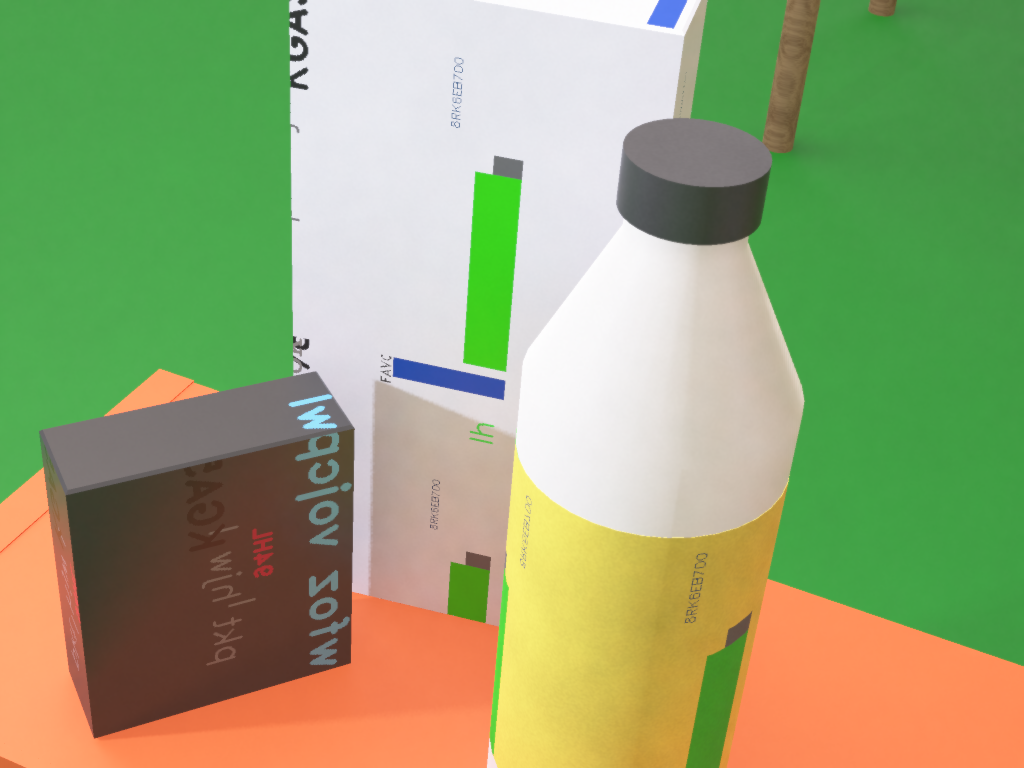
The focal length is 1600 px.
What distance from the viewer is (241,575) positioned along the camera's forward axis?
1.369 feet

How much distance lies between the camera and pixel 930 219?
136.0 cm

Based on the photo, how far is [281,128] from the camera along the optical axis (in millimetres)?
1414

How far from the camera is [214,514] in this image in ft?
1.318

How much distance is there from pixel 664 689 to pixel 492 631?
11.2cm

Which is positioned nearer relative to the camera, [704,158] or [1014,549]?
[704,158]

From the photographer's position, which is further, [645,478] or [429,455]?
[429,455]

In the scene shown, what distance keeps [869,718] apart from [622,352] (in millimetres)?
179

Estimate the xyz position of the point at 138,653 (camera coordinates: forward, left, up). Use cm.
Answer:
(41.6, 9.7, -7.0)

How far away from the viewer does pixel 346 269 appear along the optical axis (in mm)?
416

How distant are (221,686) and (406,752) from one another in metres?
0.054

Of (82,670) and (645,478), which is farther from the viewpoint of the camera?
(82,670)

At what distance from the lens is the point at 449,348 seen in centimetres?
42.1

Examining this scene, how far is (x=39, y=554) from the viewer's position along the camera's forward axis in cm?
48.4

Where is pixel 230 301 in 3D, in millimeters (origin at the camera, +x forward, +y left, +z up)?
(1180, 207, 61)

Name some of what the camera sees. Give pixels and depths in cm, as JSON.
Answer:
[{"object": "bottle", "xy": [648, 474], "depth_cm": 33.0}]

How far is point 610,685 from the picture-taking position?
0.365 m

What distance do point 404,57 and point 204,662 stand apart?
0.556ft
